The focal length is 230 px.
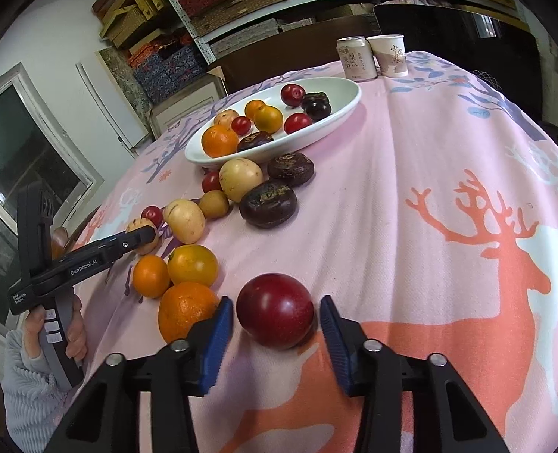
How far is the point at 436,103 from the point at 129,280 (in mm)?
428

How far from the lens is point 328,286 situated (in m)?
0.13

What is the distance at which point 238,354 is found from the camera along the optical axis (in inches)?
4.75

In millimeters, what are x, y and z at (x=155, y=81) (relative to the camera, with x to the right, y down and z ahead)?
(-858, -1044, 1212)

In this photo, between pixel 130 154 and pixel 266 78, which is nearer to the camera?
pixel 266 78

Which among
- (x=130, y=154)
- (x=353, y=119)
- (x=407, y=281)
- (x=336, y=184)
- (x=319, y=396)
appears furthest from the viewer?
(x=130, y=154)

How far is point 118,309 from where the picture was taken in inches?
7.58

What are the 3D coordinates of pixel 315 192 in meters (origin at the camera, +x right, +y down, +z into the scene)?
(0.031, -0.028, 0.190)

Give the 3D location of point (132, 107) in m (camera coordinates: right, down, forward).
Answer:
(-1.022, -0.863, 1.220)

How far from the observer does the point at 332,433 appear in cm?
7.3

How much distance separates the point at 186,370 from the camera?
2.49 inches

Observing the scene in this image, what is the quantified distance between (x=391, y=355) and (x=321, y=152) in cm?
20.4

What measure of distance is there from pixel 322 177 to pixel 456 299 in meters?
0.15

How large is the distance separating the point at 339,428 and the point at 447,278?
9.7 centimetres

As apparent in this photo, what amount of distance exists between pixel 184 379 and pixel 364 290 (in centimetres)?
10.0

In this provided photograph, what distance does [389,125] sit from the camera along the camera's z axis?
0.712 feet

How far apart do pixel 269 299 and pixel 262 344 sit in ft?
0.09

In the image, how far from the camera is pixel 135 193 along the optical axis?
394 mm

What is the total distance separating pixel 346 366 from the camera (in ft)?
0.22

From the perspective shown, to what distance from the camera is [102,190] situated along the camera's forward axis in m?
1.10

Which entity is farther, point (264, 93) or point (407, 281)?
point (264, 93)

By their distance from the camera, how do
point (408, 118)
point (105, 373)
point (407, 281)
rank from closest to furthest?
point (105, 373)
point (407, 281)
point (408, 118)

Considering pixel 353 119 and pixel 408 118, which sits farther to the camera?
pixel 353 119
